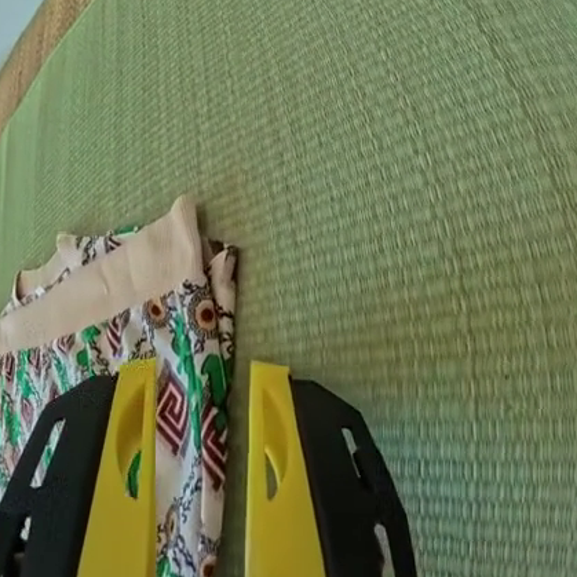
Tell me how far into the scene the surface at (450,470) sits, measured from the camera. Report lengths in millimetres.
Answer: Roughly 180 millimetres.
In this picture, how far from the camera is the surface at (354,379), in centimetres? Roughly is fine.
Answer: Roughly 22 centimetres.
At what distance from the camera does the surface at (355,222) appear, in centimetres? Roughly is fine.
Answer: Roughly 24 centimetres.
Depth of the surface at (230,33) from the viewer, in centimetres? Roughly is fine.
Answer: Roughly 32 centimetres.
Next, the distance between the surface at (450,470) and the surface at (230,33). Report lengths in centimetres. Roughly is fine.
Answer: Roughly 38 centimetres.
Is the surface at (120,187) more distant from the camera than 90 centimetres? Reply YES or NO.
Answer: NO.
